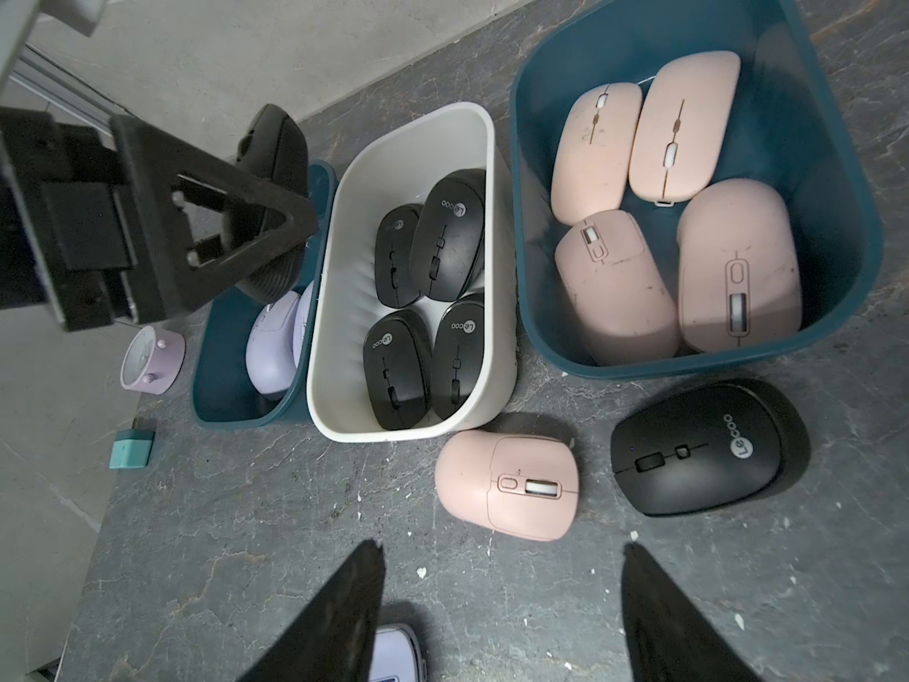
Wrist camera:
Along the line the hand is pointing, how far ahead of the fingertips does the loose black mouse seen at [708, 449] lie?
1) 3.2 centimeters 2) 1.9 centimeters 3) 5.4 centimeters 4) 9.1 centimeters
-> 4
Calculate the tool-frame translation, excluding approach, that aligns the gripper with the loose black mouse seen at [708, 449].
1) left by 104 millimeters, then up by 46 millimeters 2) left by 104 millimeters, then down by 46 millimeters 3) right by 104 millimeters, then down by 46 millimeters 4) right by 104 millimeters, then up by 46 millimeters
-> 3
